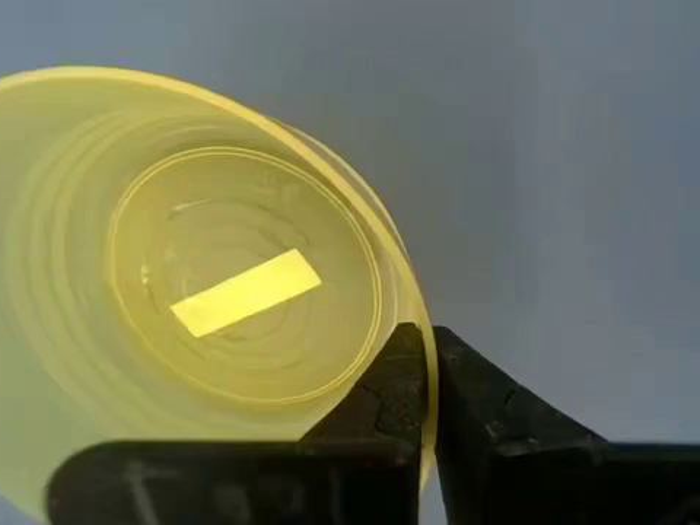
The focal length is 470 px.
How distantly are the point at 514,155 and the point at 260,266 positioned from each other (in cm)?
7.3

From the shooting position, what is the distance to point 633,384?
12.3 cm

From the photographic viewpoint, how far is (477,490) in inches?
2.52

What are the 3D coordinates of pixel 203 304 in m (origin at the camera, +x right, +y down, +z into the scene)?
(-0.042, 0.012, 0.138)

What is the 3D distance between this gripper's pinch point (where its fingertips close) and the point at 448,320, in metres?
0.021

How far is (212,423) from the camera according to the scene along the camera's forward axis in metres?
0.139

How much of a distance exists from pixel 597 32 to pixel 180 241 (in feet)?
0.382

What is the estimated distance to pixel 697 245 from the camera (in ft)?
0.358

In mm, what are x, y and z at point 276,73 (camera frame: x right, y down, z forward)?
(-17, -45, 113)

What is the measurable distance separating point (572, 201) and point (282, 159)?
0.240 ft

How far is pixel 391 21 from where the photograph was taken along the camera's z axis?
0.105m

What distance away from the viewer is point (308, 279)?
0.431 feet

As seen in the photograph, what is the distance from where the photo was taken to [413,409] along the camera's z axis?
0.066m

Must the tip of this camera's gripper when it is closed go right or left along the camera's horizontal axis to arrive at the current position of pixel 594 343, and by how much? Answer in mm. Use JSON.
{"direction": "right", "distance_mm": 48}

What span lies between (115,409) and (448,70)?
0.428 feet

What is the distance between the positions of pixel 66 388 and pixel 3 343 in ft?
0.069

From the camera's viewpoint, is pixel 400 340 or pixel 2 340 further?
pixel 2 340

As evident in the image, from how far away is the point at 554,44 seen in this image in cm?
10.1

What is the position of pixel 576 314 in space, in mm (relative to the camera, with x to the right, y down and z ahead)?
(60, 14, 120)

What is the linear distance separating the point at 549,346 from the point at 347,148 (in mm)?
75

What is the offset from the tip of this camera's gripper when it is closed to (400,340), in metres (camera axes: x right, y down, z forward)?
(-0.007, -0.003, -0.014)

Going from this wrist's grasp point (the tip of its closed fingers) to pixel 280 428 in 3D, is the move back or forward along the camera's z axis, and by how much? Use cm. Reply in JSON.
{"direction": "forward", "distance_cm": 2.8}

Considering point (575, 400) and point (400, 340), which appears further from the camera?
point (575, 400)

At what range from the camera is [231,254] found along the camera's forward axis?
134mm
